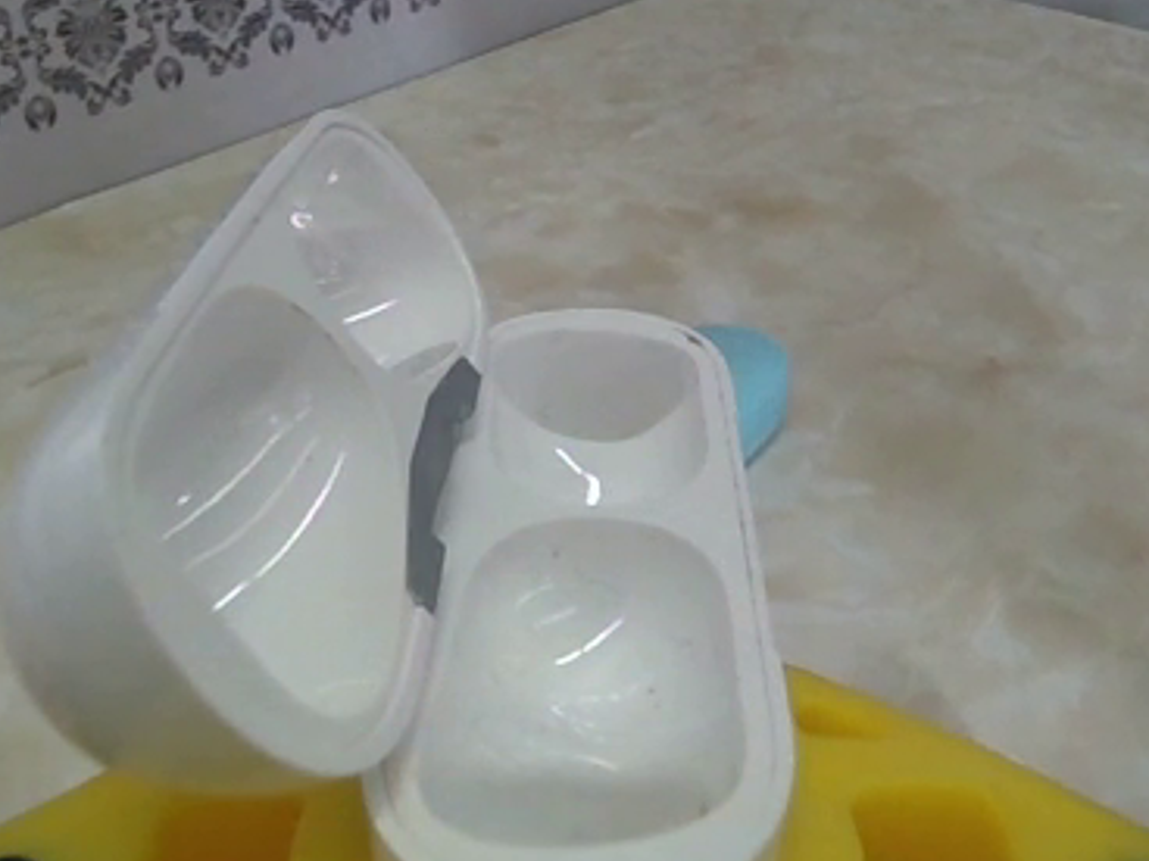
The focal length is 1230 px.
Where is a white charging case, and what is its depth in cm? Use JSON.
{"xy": [341, 528], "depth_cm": 7.3}
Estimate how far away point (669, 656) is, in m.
0.071
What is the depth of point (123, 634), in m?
0.057
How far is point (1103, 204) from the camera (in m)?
0.516
